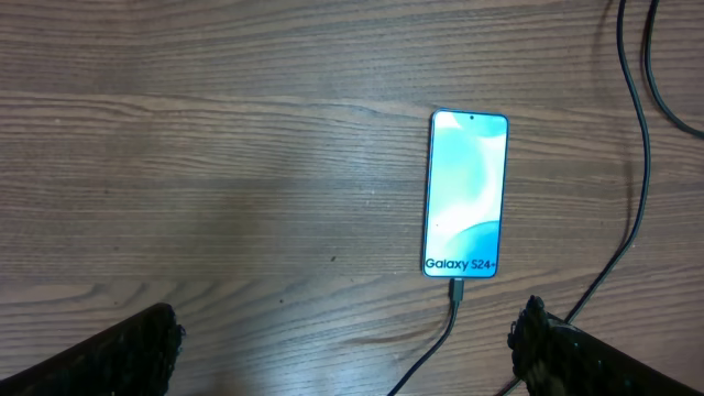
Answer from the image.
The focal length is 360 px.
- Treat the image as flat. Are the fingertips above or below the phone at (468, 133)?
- below
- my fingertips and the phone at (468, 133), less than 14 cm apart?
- no
